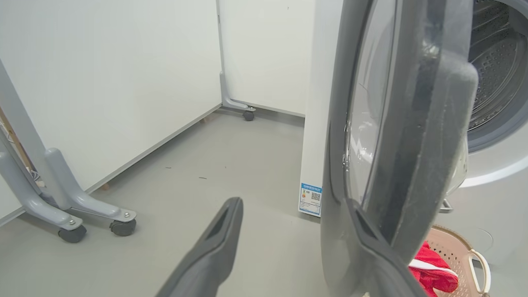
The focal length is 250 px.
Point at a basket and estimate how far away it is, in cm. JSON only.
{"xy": [456, 253], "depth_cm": 55.5}
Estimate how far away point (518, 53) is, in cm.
41.6
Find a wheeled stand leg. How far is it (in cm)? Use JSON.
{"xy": [82, 202], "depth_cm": 68.5}
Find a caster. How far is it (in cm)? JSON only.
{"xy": [71, 236], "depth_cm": 63.8}
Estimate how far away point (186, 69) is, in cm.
101.3
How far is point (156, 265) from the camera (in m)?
0.61
